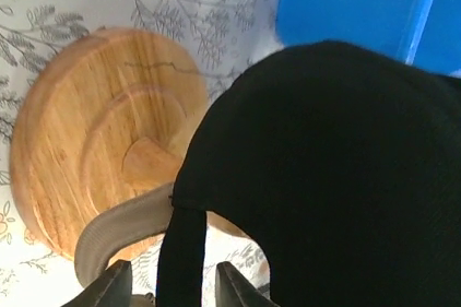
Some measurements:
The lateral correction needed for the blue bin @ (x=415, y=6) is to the right.
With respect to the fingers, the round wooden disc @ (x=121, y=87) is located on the left.
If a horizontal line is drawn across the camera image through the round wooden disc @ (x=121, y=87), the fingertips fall below it.
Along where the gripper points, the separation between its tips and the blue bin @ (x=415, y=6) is 20.2 cm.
